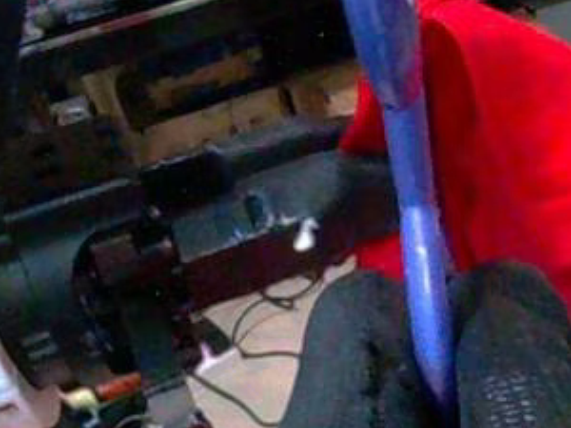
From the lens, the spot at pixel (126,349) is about 7.2 in away.
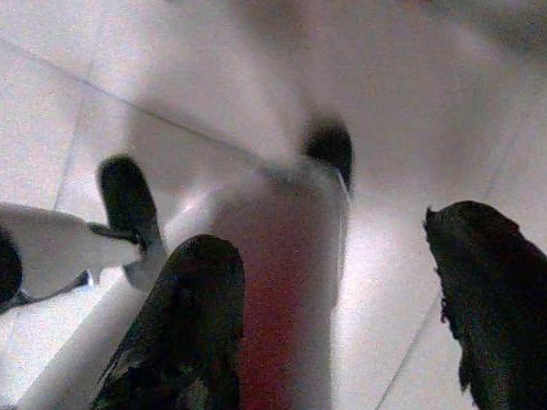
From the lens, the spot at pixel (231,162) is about 22.8 in away.
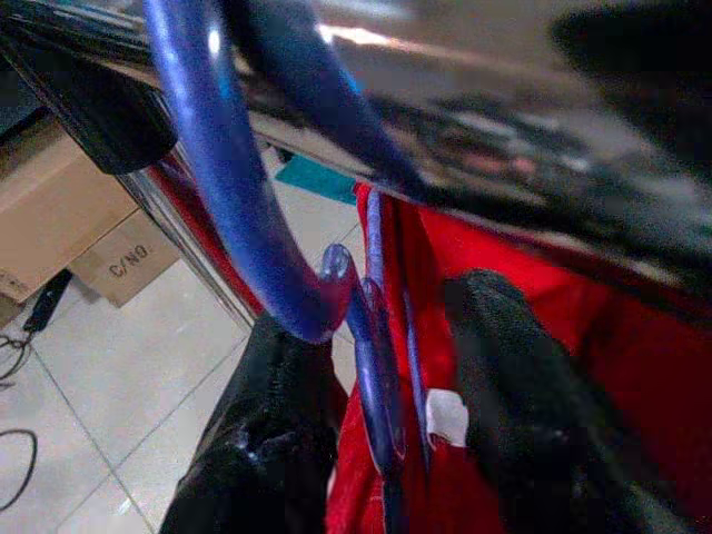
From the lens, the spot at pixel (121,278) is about 46.3 in away.
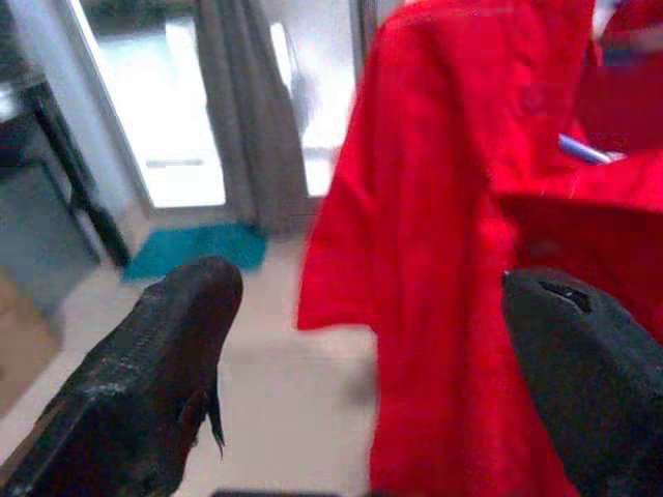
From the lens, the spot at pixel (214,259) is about 3.7 in away.
